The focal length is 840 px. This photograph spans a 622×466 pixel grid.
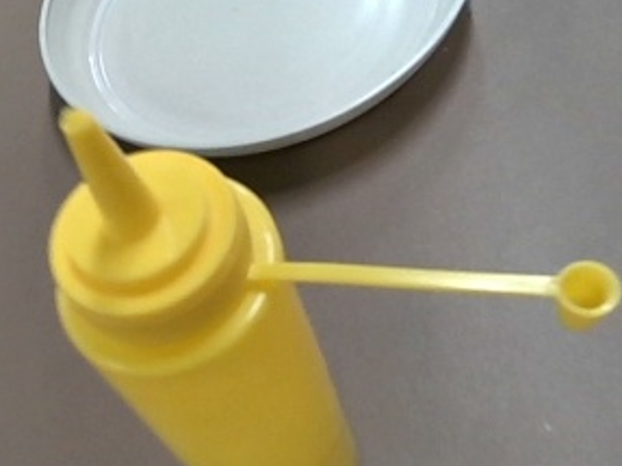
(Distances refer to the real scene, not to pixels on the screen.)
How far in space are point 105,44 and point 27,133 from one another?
56mm

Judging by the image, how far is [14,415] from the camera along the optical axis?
1.000 feet

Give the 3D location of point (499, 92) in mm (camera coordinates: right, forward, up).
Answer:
(73, 348, 56)

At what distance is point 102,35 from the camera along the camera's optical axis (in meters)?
0.393

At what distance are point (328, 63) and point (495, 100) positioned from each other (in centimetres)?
6.9

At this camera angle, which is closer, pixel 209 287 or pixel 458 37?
pixel 209 287

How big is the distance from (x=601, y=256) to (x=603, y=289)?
167 millimetres

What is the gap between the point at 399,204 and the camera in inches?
12.89

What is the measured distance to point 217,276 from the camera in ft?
0.498

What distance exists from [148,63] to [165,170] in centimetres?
23.4

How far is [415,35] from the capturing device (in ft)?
1.155

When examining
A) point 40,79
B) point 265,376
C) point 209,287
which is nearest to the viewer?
point 209,287

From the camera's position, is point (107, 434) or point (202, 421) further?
point (107, 434)

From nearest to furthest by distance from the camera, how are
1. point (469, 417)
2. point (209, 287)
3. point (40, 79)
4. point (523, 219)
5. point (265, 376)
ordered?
point (209, 287)
point (265, 376)
point (469, 417)
point (523, 219)
point (40, 79)

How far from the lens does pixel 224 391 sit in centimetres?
17.1

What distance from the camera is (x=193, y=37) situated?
38.6 centimetres

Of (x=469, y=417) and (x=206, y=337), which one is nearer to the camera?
(x=206, y=337)

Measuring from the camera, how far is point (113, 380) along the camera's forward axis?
168mm

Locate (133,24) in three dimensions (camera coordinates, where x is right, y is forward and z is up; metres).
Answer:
(-0.086, 0.397, 0.100)

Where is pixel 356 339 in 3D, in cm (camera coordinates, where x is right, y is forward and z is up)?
(1.5, 30.0, -3.7)

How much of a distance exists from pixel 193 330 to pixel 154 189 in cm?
2.8

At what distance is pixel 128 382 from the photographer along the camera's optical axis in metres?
0.165

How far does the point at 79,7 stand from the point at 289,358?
279 mm
